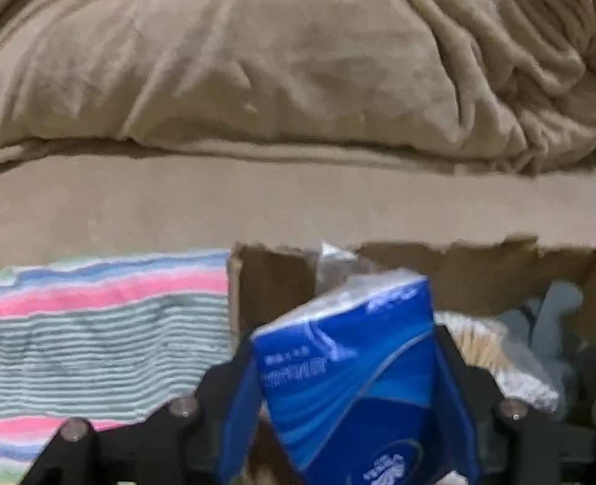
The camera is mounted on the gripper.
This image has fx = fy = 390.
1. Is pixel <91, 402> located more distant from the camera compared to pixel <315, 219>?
No
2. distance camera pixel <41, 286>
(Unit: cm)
20.0 cm
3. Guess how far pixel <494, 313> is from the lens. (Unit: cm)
23.7 cm
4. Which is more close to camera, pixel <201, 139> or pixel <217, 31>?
Pixel <217, 31>
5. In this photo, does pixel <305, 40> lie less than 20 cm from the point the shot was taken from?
No
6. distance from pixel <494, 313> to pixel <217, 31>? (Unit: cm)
31.5 cm
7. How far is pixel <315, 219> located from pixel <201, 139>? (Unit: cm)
13.5 cm
